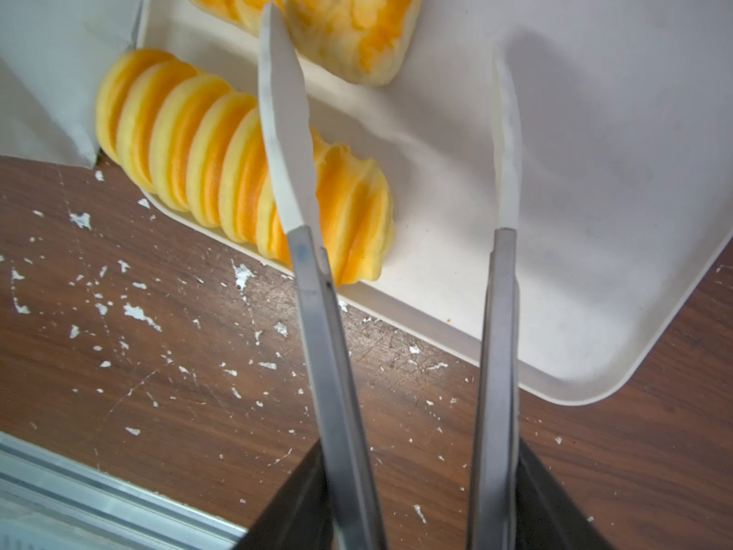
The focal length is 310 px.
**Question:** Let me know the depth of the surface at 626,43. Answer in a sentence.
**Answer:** The camera is separated from the surface at 626,43 by 0.132 m.

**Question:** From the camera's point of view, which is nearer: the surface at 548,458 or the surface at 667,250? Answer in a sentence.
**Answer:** Comparing the surface at 548,458 and the surface at 667,250, the smaller distance from the camera belongs to the surface at 667,250.

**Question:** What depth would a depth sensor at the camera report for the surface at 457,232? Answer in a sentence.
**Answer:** The scene depth at the surface at 457,232 is 0.169 m.

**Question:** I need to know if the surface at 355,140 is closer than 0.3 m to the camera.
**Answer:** yes

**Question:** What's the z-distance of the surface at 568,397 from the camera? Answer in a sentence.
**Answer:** Seen from the camera, the surface at 568,397 lies at a depth of 0.176 m.

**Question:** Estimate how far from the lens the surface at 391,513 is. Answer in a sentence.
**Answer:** Relative to the camera, the surface at 391,513 sits at a depth of 0.217 m.

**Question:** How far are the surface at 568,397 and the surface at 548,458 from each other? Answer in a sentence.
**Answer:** The real-world distance between the surface at 568,397 and the surface at 548,458 is approximately 0.046 m.

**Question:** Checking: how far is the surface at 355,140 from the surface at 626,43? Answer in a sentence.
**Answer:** In the real scene, the surface at 355,140 and the surface at 626,43 are separated by 0.136 m, point to point.

